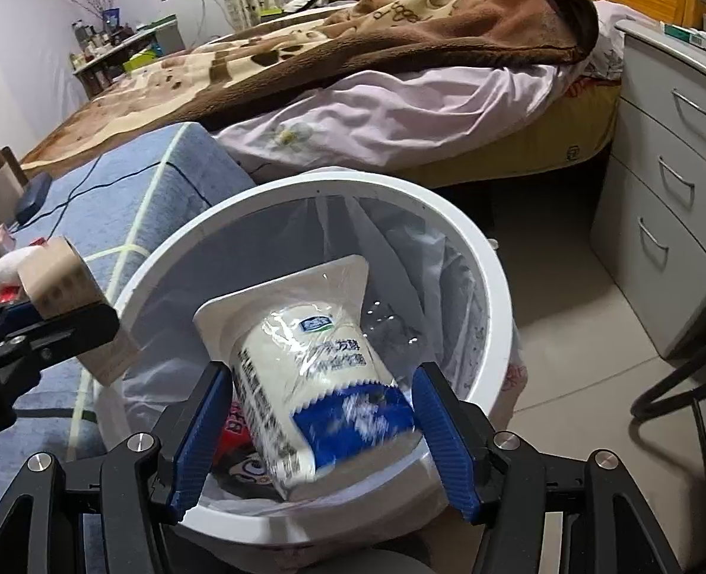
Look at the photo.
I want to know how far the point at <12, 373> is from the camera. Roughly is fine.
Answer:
From the viewpoint of this photo, the point at <12, 373> is 8 centimetres away.
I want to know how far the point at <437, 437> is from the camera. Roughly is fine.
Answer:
From the viewpoint of this photo, the point at <437, 437> is 9 centimetres away.
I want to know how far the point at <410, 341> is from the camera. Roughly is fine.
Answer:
From the viewpoint of this photo, the point at <410, 341> is 26 centimetres away.
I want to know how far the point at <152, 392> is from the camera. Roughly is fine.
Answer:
From the viewpoint of this photo, the point at <152, 392> is 21 centimetres away.
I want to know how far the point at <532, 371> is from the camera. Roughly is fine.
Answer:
From the viewpoint of this photo, the point at <532, 371> is 64 centimetres away.
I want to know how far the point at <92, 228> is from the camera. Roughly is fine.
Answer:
From the viewpoint of this photo, the point at <92, 228> is 30 centimetres away.
